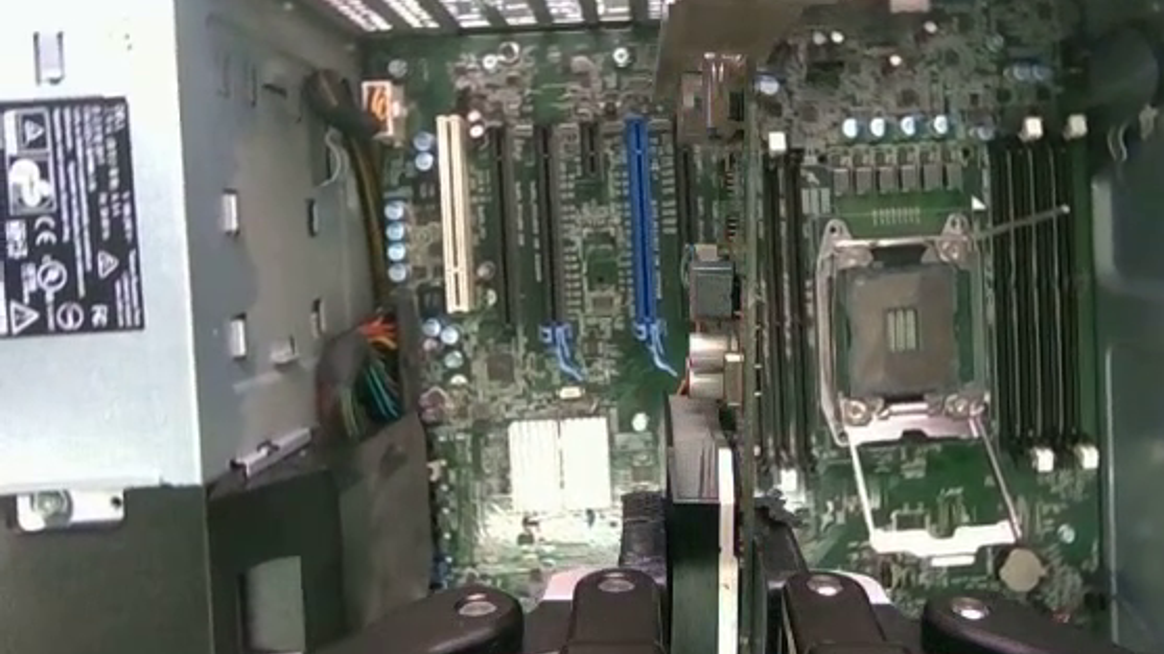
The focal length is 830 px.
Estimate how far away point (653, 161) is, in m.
0.371
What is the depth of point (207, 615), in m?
0.225
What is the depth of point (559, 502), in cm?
36.5
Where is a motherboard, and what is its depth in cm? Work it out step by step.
Position in the image: (880, 214)
Endpoints: (420, 319), (1090, 287)
Span in the image = sqrt((1090 - 420)**2 + (319 - 287)**2) = 671 px
Actual span ~ 30.5 cm
Depth = focal length * actual span / span in the image = 830 * 30.5 / 671 = 37.7 cm
